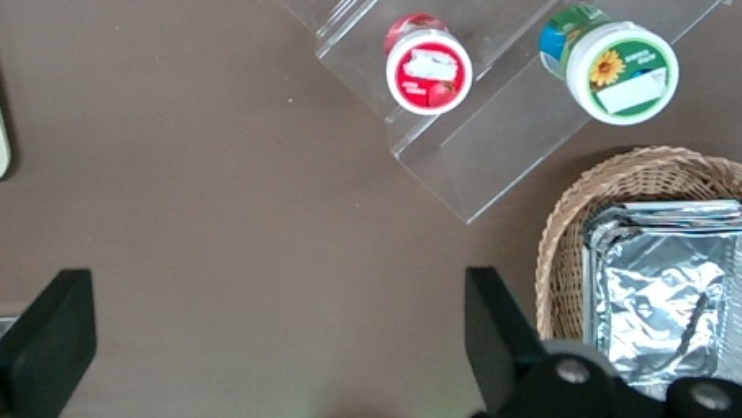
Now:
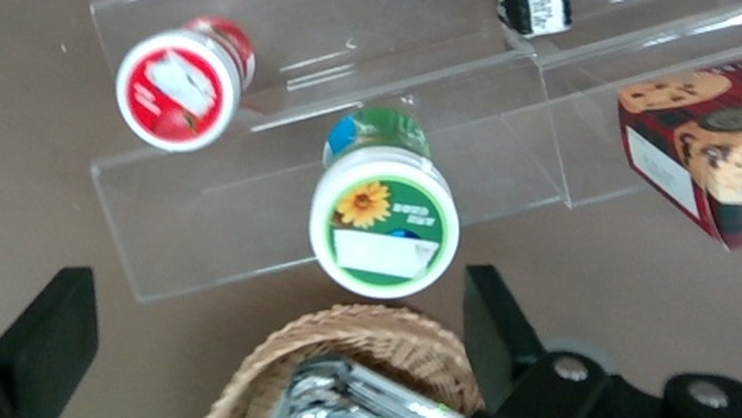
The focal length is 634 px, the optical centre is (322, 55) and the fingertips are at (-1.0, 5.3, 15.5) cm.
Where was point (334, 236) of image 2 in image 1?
[598, 97]
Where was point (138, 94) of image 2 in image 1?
[407, 88]
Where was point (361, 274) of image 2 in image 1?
[626, 111]
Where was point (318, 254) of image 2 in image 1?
[593, 115]
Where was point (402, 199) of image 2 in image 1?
[627, 52]
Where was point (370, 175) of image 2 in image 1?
[600, 49]
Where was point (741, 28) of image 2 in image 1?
out of view
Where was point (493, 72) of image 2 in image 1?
out of view
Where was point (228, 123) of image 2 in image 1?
[472, 74]
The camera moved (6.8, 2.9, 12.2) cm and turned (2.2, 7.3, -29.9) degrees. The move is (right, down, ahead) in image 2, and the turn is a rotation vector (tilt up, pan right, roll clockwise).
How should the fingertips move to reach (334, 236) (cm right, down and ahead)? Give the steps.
In image 1: (598, 97)
Lens distortion: small
With the camera's turn undone = (598, 97) rotated by (-2.2, -7.3, 29.9) degrees = (451, 226)
Disparity in x = 451 - 334 = 117 px
Pixels from centre = 451 - 322 = 129 px
Depth = (focal length * move right - pixels from centre * move ahead) / disparity = (634 * 6.8 - 129 * 12.2) / 117 = (4311.2 - 1573.8) / 117 = 2737.4 / 117 = 23.4 cm
Right of the camera = (x - centre x) * depth / focal length = (334 - 322) * 23.4 / 634 = 0.4 cm
Down from the camera = (y - centre y) * depth / focal length = (236 - 55) * 23.4 / 634 = 6.7 cm
From the fingertips = (right, down, depth) - fingertips = (0.4, 6.7, 23.4) - (-1.0, 5.3, 15.5) = (1.4, 1.4, 7.9) cm
Would the fingertips close on that exact spot? no
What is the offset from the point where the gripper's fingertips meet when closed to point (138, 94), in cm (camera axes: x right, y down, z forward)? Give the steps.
In image 1: (407, 88)
Lens distortion: small
With the camera's turn undone = (407, 88) rotated by (-2.2, -7.3, 29.9) degrees = (296, 128)
Disparity in x = 296 - 138 = 158 px
Pixels from centre = 296 - 322 = -26 px
Depth = (focal length * move right - pixels from centre * move ahead) / disparity = (634 * 6.8 - (-26) * 12.2) / 158 = (4311.2 - (-317.2)) / 158 = 4628.4 / 158 = 29.3 cm
Right of the camera = (x - centre x) * depth / focal length = (138 - 322) * 29.3 / 634 = -8.5 cm
Down from the camera = (y - centre y) * depth / focal length = (94 - 55) * 29.3 / 634 = 1.8 cm
From the fingertips = (right, down, depth) - fingertips = (-8.5, 1.8, 29.3) - (-1.0, 5.3, 15.5) = (-7.5, -3.5, 13.8) cm
Would the fingertips close on that exact spot? no
